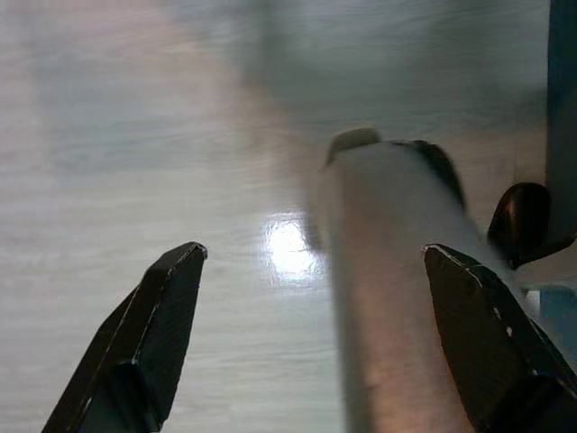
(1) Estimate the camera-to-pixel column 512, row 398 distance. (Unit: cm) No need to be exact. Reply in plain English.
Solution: It's about 7cm away.
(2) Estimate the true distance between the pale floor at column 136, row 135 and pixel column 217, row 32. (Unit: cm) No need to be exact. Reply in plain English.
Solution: That's roughly 19cm.
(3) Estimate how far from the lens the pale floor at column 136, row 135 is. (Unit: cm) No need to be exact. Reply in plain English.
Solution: Maybe 54cm.
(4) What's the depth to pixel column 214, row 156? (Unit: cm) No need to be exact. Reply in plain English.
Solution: Its depth is about 54cm.
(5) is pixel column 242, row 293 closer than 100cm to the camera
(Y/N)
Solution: Y.
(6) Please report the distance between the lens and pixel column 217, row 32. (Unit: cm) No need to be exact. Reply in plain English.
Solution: Roughly 51cm.
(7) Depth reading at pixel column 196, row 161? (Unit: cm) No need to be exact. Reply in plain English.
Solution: Its depth is about 54cm.
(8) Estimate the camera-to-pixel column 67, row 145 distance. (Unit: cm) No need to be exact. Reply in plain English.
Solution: It's 54cm away.
